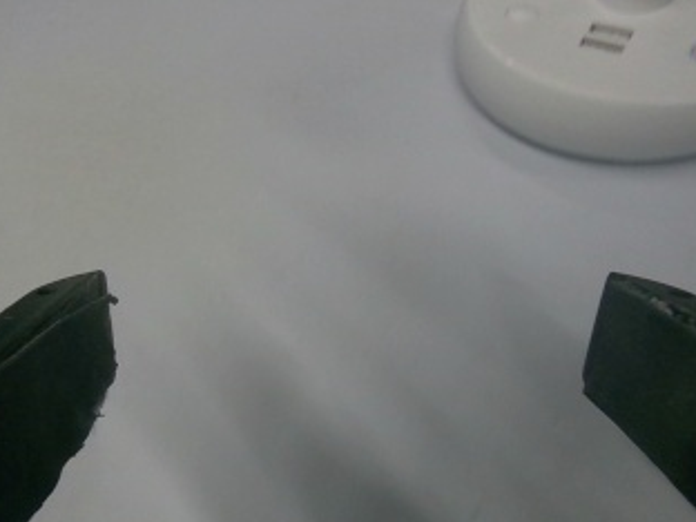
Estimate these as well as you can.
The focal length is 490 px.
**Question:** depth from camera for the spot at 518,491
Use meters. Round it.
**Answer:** It's roughly 0.13 m from the lens.

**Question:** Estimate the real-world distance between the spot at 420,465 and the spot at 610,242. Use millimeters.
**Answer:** 96 mm or so.

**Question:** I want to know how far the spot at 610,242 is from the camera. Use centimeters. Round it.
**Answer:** Its depth is about 17 cm.

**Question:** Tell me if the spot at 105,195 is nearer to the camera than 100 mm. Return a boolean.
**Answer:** False

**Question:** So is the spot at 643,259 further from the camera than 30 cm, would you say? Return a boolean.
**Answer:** False

